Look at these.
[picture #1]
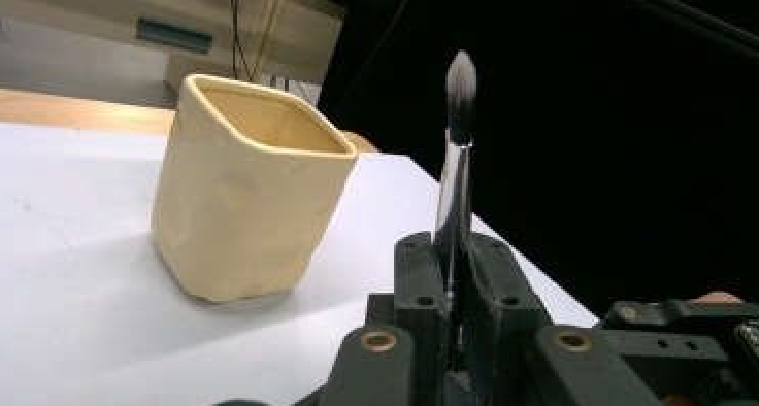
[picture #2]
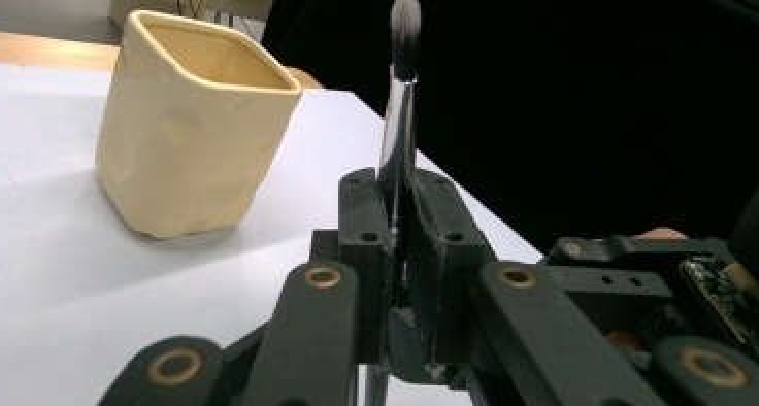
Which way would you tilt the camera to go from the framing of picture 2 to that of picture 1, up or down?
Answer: up
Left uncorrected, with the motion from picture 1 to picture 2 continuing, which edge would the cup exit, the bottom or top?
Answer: top
